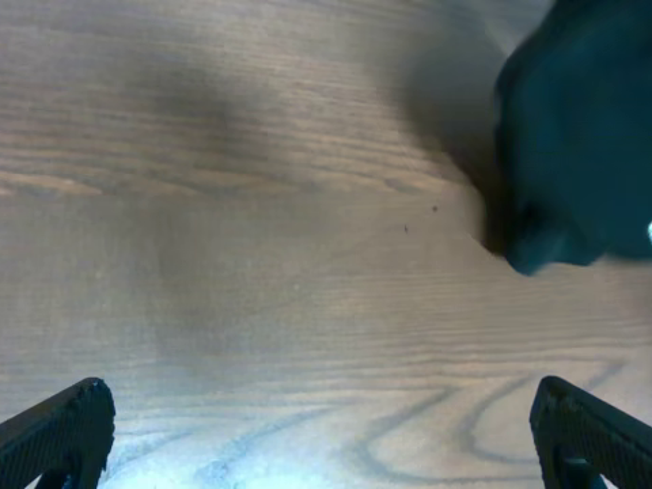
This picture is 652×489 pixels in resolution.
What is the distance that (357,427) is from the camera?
13.89 inches

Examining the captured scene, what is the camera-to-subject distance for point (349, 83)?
42.3cm

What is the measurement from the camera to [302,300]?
36.2 centimetres

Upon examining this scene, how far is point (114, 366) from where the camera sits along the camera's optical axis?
0.312 meters

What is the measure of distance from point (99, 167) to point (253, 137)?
0.126 meters

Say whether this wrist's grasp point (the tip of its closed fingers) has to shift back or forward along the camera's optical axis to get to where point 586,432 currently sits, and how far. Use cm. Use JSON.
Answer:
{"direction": "back", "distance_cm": 1.7}

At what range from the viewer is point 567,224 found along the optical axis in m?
0.370

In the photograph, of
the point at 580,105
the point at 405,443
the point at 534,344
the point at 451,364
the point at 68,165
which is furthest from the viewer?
the point at 534,344

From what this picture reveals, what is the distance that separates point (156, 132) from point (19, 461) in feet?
1.085

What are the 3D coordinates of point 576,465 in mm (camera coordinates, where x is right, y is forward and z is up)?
(47, 83, -41)

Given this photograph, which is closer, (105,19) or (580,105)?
(580,105)

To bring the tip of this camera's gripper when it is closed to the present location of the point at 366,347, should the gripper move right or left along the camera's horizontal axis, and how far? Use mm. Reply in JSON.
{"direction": "right", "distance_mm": 36}

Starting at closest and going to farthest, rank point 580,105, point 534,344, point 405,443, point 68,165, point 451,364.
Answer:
point 580,105
point 68,165
point 405,443
point 451,364
point 534,344

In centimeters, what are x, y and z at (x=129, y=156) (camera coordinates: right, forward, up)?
(-15.7, 34.7, 7.0)

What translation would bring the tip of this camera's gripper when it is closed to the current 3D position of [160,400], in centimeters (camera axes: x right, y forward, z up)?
(-11.7, 22.0, -7.9)

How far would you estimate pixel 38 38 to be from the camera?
34.7 cm

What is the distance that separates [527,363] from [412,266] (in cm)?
14.2

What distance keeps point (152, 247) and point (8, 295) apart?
0.333 feet

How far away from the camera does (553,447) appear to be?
8.9 cm

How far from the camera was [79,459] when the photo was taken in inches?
3.25

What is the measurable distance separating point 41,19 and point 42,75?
51mm

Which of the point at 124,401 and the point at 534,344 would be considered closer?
the point at 124,401

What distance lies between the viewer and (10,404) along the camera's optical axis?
0.945 feet

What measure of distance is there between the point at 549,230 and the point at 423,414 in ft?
0.640

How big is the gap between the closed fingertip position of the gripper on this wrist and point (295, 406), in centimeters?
26.5

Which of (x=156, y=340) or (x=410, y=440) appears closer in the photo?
(x=156, y=340)

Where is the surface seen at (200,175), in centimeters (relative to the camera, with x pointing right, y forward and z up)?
(-10.4, 36.1, 5.6)
